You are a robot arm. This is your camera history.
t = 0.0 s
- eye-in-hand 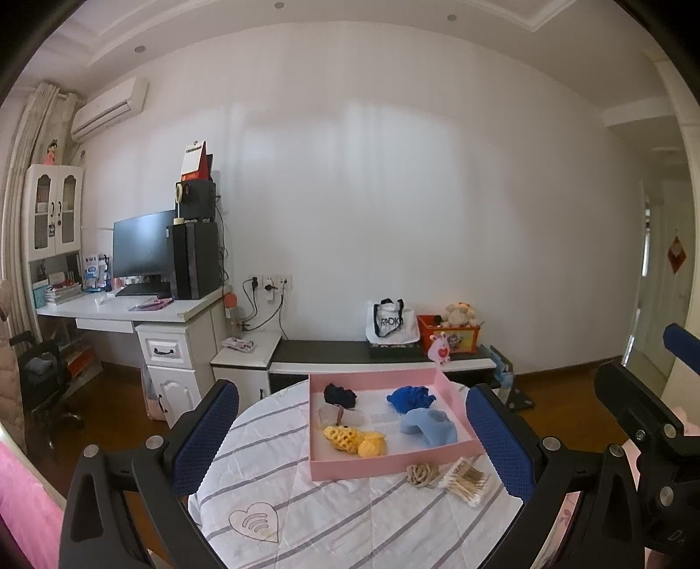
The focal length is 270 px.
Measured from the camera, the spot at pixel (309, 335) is 2.05 m away.
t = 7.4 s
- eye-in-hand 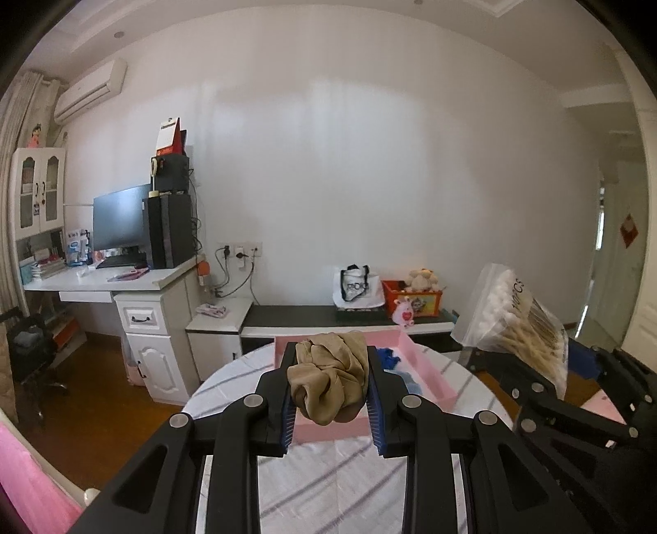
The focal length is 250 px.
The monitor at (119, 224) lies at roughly 1.68 m from the camera.
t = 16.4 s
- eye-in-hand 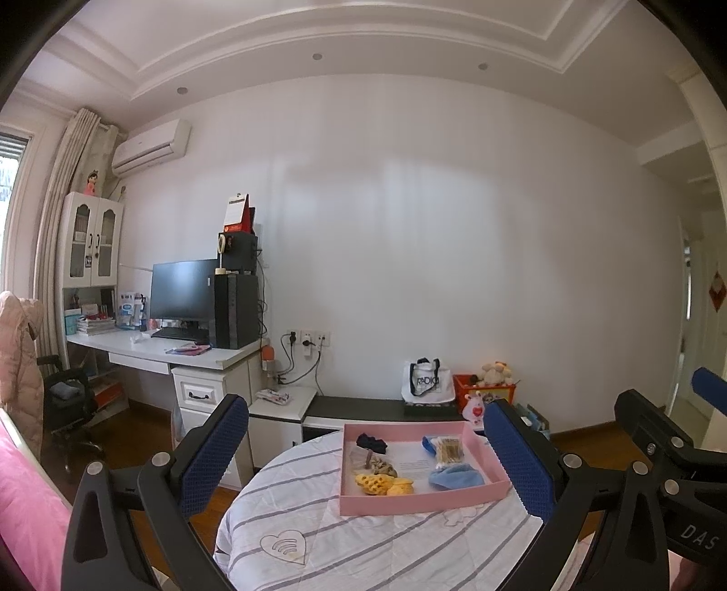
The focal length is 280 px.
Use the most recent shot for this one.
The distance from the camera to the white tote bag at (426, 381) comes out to 1.81 m.
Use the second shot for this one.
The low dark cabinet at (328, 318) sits 1.86 m from the camera.
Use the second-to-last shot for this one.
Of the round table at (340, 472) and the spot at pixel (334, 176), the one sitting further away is the spot at pixel (334, 176).
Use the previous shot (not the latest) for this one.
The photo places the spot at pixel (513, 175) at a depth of 1.88 m.
